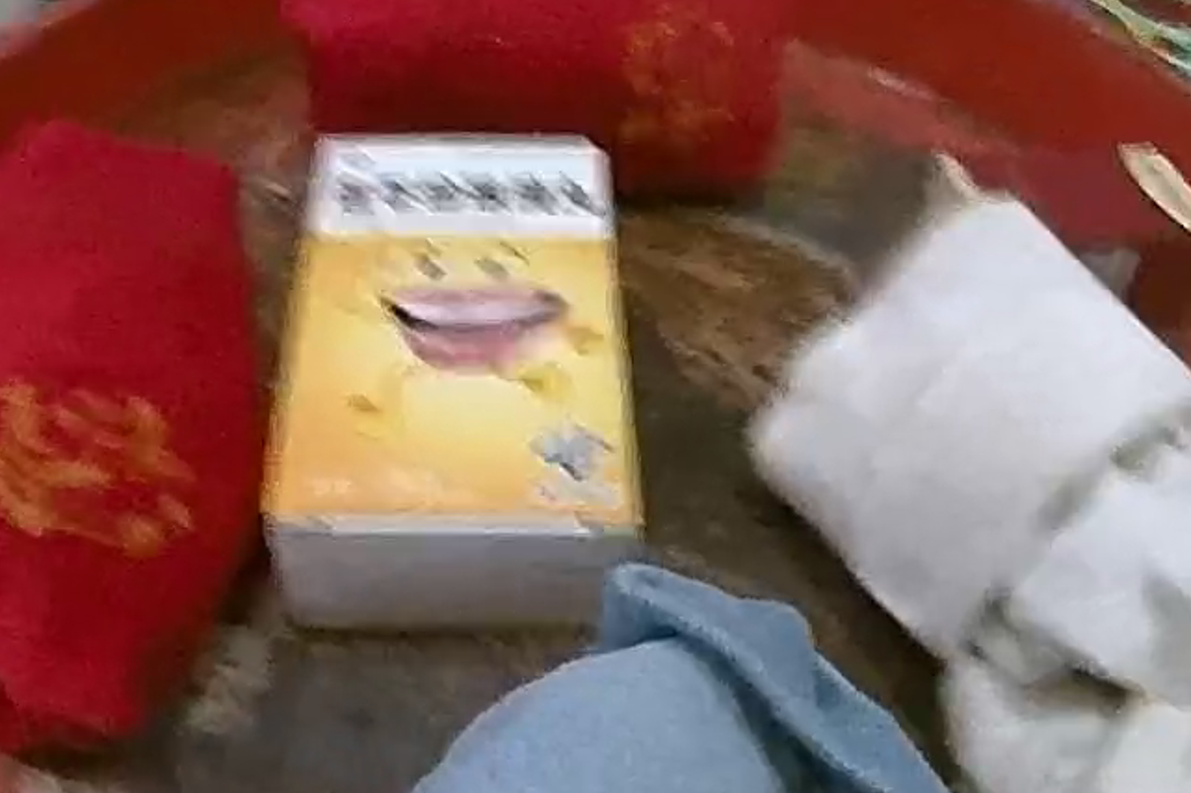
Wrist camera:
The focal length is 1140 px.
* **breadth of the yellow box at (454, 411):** 5 cm.
